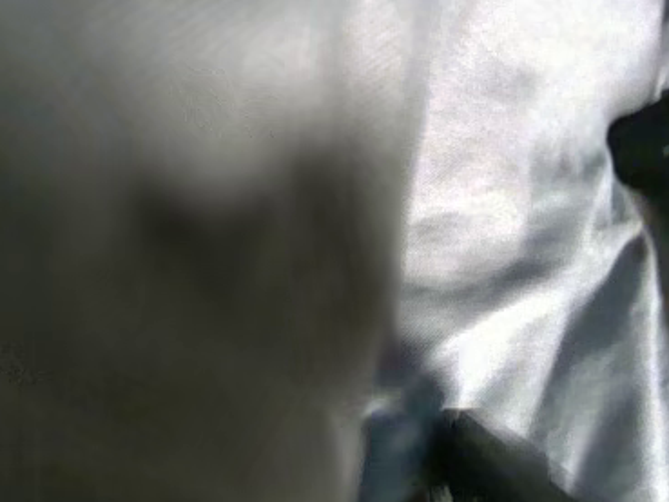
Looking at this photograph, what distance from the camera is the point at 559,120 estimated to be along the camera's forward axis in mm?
138

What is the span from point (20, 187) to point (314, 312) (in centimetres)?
4.8

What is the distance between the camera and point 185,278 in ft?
0.279

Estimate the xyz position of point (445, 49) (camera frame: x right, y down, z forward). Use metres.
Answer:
(0.021, -0.039, 0.115)

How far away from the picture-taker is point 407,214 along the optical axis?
0.111 metres

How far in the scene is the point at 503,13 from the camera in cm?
12.3

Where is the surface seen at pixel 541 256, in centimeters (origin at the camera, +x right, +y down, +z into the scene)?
(4.3, 0.1, 12.7)

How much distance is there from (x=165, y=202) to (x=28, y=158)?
1.9 centimetres

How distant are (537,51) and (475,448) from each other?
87 mm

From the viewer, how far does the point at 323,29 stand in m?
0.092

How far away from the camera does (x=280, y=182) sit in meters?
0.092

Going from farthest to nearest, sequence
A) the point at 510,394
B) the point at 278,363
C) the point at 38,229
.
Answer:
the point at 510,394 > the point at 278,363 > the point at 38,229

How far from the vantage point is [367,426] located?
10.1 cm

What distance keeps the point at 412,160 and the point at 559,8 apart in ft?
0.180

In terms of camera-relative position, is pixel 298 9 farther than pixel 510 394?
No

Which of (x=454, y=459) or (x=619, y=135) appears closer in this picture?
(x=454, y=459)

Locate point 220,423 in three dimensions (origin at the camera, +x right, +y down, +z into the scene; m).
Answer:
(-0.017, 0.026, 0.089)

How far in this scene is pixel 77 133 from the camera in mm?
73

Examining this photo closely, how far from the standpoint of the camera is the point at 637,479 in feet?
0.452

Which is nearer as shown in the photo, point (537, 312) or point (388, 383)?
point (388, 383)

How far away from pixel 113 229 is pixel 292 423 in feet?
0.136

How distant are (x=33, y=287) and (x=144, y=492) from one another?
1.33 inches

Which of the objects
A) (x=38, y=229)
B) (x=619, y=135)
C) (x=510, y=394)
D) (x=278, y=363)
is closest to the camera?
(x=38, y=229)
